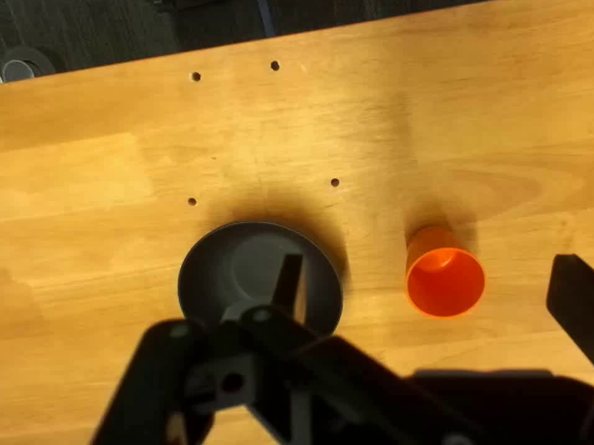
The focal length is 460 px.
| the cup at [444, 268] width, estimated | 9.2cm |
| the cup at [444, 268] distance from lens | 51.9cm |
